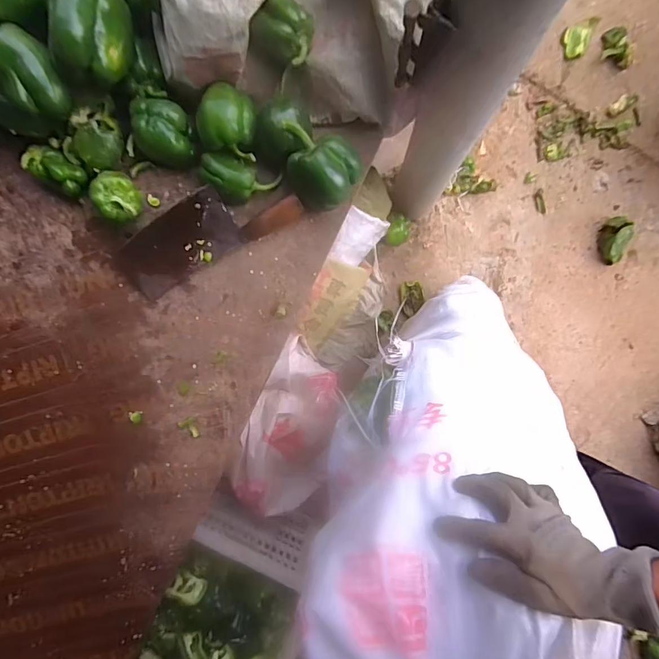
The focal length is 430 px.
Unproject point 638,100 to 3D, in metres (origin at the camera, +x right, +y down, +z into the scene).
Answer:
(0.622, -0.447, 0.925)

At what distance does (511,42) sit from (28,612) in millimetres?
1021

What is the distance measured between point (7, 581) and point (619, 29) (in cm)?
150.5

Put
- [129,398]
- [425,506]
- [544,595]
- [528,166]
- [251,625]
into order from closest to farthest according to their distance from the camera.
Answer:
[544,595] < [425,506] < [129,398] < [251,625] < [528,166]

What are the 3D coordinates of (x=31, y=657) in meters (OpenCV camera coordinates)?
(-0.523, 0.577, 0.679)

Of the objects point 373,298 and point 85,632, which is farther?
point 373,298

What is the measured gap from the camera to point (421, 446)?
1.554 ft

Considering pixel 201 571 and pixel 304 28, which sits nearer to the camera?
pixel 304 28

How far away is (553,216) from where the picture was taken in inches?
37.88

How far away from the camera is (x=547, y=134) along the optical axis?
0.953m

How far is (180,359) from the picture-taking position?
0.649 m

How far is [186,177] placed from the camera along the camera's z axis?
638mm

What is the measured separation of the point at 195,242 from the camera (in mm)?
622

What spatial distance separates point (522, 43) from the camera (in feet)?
1.240

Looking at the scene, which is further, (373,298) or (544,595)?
(373,298)

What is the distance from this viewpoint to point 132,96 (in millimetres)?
589

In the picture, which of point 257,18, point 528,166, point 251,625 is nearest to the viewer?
point 257,18

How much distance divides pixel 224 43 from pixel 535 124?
705 millimetres

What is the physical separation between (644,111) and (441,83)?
0.726 m

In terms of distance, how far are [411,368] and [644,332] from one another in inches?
28.18

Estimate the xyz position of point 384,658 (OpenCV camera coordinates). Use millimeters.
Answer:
(50, 304, 353)

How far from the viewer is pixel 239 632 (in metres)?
0.759

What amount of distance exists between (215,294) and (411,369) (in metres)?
0.306
